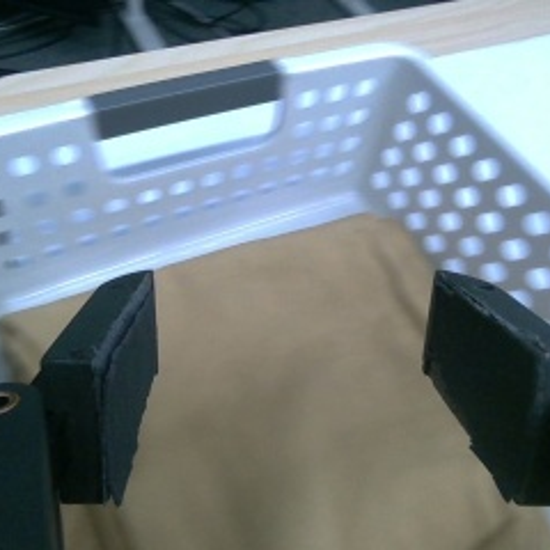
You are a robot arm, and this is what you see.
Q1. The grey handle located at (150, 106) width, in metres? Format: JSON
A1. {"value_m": 0.015}

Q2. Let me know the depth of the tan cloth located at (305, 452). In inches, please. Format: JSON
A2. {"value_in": 7.1}

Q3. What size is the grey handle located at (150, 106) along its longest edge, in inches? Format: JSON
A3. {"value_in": 2.9}

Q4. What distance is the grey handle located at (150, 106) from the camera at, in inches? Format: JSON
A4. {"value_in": 7.2}

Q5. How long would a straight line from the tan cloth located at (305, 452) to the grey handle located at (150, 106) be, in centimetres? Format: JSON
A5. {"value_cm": 13.9}

